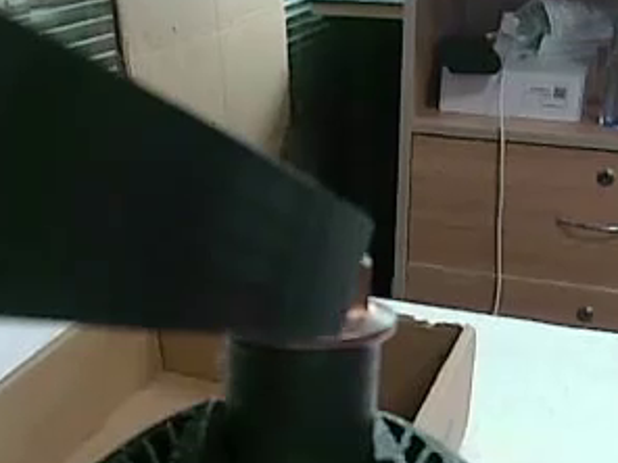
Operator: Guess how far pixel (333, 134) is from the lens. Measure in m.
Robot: Roughly 2.284 meters
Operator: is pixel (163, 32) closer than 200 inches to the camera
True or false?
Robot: True
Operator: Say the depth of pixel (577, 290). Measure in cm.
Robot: Roughly 169.5 centimeters
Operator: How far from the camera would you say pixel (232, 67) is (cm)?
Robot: Roughly 187.6 centimeters
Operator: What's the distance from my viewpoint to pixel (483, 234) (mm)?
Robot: Roughly 1729 millimeters
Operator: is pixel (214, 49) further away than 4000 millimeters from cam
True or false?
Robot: False
